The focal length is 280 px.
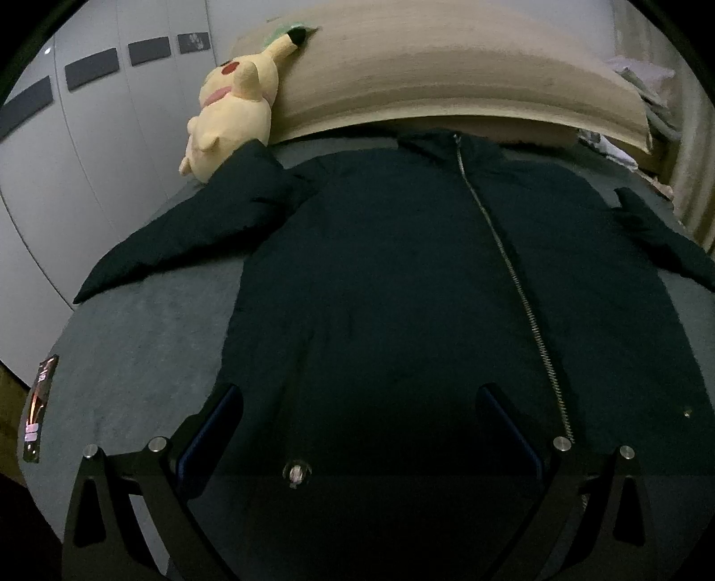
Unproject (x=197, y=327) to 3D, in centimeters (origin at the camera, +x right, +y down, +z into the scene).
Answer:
(-13.0, 1.7, 19.5)

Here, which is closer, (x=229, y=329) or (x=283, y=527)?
(x=283, y=527)

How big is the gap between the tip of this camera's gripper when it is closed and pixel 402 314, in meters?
0.057

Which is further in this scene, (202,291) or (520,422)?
(202,291)

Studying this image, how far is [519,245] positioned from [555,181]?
0.628 feet

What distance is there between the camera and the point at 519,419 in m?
0.076

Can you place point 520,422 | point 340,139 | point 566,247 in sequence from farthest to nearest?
point 340,139 > point 566,247 > point 520,422

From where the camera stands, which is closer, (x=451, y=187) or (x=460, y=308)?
(x=460, y=308)

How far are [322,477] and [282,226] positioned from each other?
0.721 feet

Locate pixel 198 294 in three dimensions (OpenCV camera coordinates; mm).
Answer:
(-146, -11, 221)

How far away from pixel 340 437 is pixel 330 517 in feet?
0.136

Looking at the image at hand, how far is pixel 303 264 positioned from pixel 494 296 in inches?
5.69

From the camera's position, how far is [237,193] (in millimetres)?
242

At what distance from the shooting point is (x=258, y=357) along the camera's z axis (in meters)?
0.162

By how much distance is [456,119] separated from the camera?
1.484ft

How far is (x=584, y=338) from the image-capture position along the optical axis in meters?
0.140

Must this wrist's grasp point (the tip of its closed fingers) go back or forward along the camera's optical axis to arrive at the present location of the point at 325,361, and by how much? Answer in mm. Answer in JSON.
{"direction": "forward", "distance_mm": 23}

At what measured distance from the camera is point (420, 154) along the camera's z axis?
0.345 m

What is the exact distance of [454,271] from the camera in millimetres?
195

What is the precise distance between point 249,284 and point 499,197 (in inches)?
10.96

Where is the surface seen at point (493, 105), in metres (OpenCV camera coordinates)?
(0.270, -0.404, 0.391)

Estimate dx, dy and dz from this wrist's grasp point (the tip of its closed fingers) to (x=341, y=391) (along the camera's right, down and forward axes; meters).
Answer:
(-0.009, 0.010, 0.010)

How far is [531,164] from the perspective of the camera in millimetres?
316

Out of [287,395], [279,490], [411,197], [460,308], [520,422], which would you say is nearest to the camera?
[520,422]

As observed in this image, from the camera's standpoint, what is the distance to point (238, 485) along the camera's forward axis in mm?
110

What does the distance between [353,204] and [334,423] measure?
20.6cm

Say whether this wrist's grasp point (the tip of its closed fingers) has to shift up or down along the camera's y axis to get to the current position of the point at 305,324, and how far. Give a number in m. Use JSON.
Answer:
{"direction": "up", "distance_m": 0.024}
